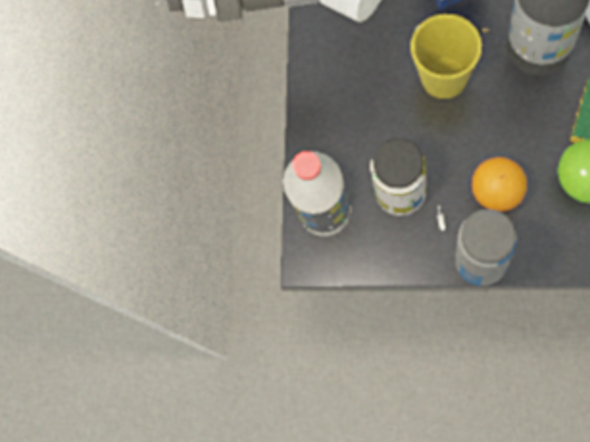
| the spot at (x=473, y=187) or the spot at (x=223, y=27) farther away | The spot at (x=223, y=27) |
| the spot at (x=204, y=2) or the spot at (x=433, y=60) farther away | The spot at (x=433, y=60) |
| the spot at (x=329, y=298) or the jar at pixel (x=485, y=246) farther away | The spot at (x=329, y=298) |
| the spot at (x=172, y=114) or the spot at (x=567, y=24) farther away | The spot at (x=172, y=114) |
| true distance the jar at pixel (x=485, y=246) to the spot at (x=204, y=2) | 0.42 meters |
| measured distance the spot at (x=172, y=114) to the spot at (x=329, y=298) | 0.66 meters |
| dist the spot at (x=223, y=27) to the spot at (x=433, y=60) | 0.88 meters |
